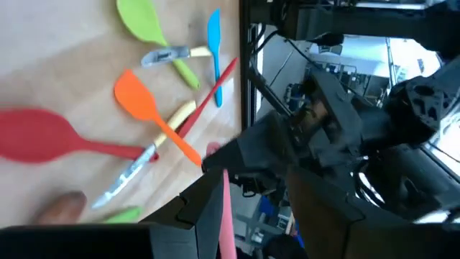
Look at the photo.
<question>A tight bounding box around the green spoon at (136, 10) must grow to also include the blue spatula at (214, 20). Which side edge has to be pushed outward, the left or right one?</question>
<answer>right</answer>
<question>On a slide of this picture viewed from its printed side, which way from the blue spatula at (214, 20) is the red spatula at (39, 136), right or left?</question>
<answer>left</answer>
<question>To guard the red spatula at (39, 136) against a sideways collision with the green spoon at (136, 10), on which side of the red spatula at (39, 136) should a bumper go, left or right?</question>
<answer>right</answer>
